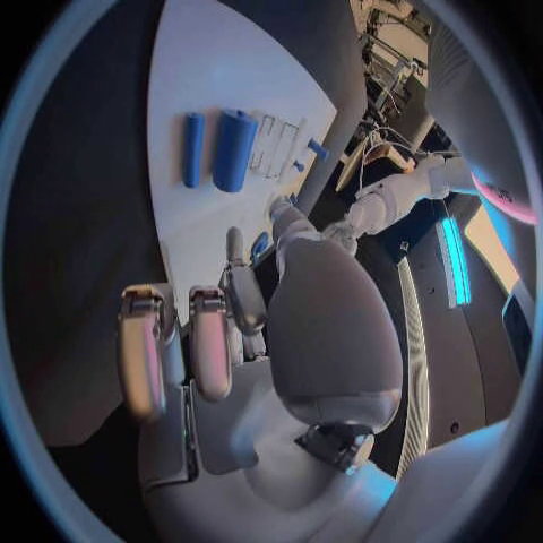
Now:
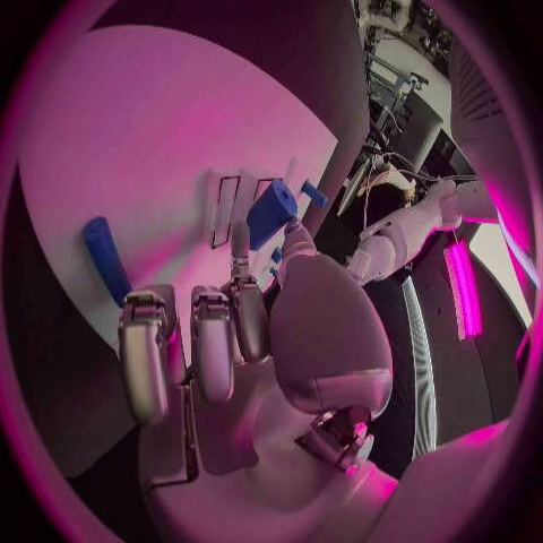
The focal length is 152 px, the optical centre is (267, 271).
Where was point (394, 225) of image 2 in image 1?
[385, 188]
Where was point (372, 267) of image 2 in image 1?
[366, 219]
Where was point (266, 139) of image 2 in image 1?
[286, 98]
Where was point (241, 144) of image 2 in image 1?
[271, 98]
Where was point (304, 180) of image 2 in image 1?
[310, 138]
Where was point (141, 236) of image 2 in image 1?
[206, 142]
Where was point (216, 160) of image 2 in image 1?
[257, 104]
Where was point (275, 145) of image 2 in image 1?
[291, 104]
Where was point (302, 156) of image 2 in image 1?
[309, 117]
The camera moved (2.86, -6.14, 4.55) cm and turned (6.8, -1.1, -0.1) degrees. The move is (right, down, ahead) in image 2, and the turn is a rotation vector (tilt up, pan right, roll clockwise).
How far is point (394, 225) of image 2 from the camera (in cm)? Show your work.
Match in image 1: (385, 188)
Lens distortion: too large to triangulate
Estimated depth ≈ 30.0 cm
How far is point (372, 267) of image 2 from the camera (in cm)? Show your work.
Match in image 1: (366, 219)
Lens distortion: too large to triangulate
Estimated depth ≈ 28.8 cm
